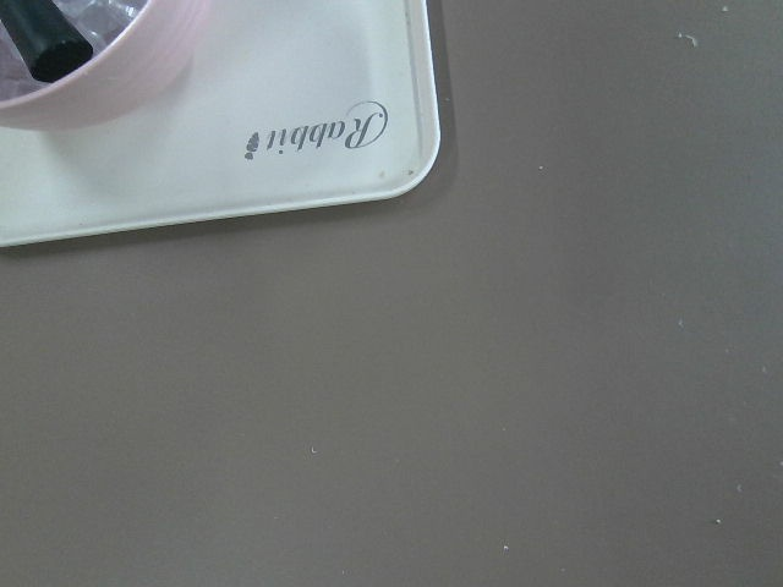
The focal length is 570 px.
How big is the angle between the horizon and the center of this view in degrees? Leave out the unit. 80
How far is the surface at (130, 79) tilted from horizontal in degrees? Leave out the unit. 69
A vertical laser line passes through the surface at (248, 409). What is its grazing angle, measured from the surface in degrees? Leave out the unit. 90
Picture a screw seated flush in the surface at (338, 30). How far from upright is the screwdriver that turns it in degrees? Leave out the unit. 2
